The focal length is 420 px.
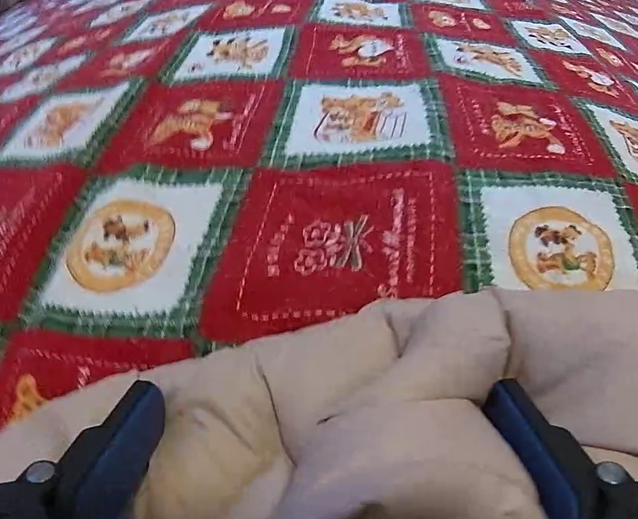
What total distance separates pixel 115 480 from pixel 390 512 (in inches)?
2.26

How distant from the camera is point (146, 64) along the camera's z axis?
272 millimetres

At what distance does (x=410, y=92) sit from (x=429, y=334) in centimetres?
17.2

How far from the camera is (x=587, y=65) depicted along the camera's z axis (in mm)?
280

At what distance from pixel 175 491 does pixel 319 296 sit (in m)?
0.083

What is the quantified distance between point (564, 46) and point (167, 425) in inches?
16.48

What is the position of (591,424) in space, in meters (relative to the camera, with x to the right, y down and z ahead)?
(0.075, 0.045, 0.090)

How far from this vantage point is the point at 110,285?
6.06 inches

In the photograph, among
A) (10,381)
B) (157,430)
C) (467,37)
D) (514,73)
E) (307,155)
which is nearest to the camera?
(157,430)

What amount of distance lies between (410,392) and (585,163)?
0.170 meters

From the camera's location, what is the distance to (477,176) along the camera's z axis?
0.585 ft

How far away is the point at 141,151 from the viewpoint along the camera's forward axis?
0.205 metres

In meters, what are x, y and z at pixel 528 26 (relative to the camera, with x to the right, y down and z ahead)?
(0.214, -0.240, 0.338)

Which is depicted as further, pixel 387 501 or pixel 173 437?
pixel 173 437

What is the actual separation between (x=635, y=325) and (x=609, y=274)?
0.043 m

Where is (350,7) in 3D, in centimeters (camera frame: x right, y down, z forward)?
(2.9, -23.6, 33.9)

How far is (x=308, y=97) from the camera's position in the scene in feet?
0.760

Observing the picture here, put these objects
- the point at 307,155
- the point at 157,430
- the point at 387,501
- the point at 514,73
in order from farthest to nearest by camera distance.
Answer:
the point at 514,73 > the point at 307,155 > the point at 157,430 > the point at 387,501

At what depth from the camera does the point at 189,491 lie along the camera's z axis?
0.281 feet

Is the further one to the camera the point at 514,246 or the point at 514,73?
the point at 514,73

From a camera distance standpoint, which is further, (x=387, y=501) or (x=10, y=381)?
(x=10, y=381)

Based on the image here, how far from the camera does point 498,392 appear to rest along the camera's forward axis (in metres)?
0.097
